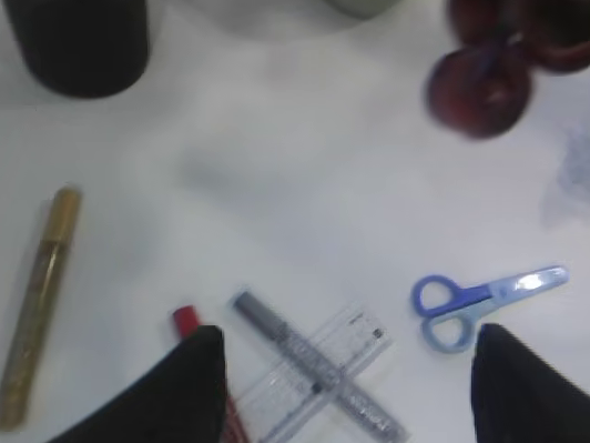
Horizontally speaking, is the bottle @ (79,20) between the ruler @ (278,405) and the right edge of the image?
no
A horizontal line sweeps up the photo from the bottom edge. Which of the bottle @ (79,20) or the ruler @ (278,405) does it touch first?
the ruler
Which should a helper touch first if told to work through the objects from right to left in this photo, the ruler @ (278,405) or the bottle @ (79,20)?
the ruler
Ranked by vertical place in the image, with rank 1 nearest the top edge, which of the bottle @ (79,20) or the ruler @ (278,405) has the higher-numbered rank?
the ruler
